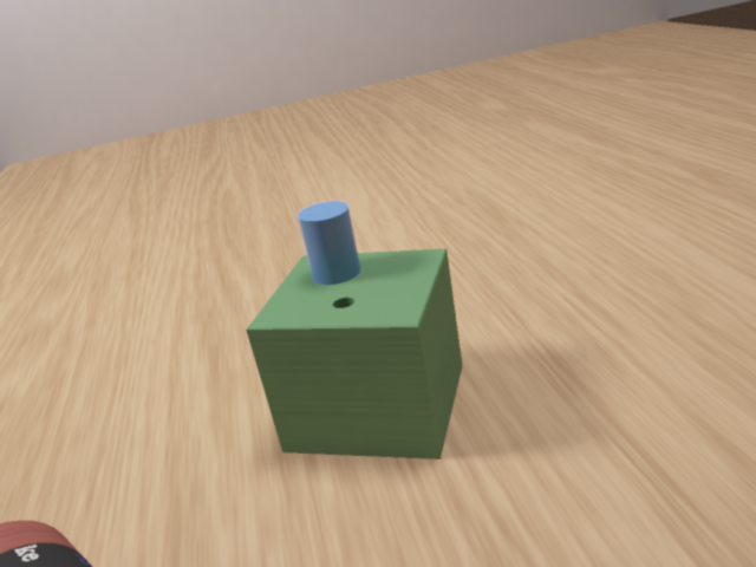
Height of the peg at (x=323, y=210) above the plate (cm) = 2.8 centimetres
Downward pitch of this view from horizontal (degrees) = 26°
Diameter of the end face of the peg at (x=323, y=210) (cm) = 2.0 centimetres
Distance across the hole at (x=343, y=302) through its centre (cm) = 0.8 centimetres
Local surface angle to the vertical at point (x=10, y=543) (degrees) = 68°
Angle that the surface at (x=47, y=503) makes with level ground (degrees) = 0°
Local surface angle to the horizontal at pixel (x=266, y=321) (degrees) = 1°
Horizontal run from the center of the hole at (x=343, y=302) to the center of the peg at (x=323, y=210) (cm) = 2.7 centimetres
